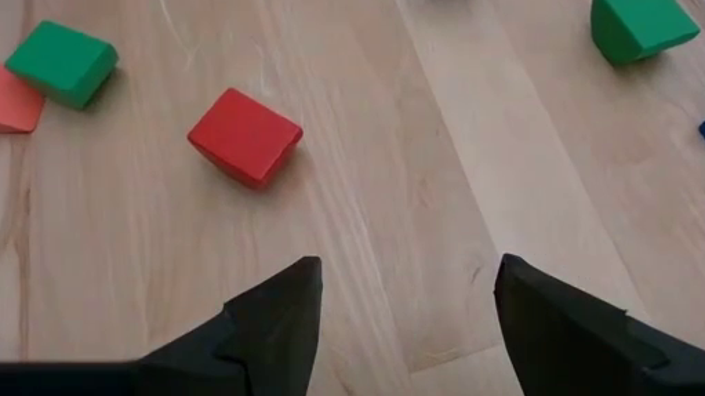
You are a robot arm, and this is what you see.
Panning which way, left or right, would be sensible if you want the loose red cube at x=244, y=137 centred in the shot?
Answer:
left
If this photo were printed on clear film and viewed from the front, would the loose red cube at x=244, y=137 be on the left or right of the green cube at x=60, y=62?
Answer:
right
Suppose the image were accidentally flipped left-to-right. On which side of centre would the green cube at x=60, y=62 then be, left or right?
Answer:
right
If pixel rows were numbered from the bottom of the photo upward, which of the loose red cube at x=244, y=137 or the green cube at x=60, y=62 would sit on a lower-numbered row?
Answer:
the loose red cube
